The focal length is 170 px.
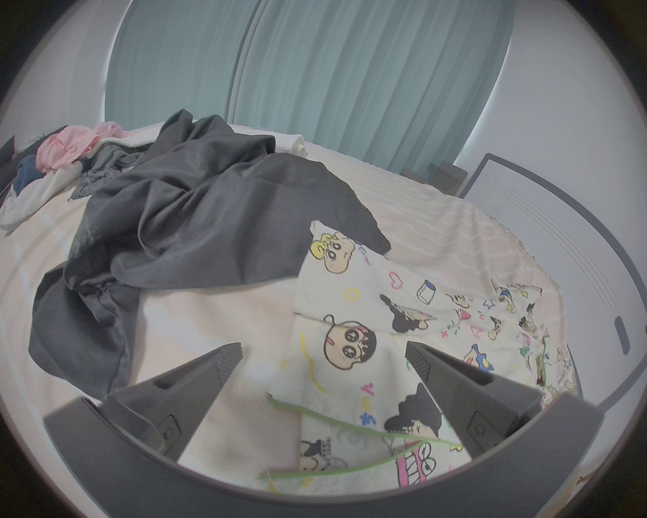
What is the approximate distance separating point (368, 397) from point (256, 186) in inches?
7.21

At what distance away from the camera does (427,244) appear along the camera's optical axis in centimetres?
31.7

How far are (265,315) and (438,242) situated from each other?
0.38 m

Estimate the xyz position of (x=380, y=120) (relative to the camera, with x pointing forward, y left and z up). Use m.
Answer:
(0.968, -0.395, 0.947)

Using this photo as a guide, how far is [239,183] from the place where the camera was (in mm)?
131

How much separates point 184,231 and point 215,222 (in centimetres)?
2.3

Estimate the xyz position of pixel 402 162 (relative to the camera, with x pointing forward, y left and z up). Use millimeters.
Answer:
(1222, -643, 775)

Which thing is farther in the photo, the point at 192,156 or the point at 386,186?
the point at 386,186

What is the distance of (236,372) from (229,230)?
0.309 feet

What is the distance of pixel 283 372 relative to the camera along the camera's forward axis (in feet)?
0.30

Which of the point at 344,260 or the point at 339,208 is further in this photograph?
the point at 339,208

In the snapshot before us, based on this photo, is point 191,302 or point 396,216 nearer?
point 191,302

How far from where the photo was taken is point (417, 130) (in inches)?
40.51

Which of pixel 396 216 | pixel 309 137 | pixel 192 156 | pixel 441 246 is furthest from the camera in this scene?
pixel 309 137

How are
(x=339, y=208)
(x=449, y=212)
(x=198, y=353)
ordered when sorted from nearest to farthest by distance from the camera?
(x=198, y=353)
(x=339, y=208)
(x=449, y=212)

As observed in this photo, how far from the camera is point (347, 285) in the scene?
0.14 meters

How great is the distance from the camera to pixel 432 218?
0.47 metres

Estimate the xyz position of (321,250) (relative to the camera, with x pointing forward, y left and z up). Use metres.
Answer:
(0.149, 0.001, 0.007)

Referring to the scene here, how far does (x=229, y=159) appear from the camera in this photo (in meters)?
0.14

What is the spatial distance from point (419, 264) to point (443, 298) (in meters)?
0.07

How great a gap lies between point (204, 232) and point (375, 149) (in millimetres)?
1360

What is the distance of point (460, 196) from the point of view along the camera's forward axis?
1008 mm

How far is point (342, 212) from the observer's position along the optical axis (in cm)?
20.8
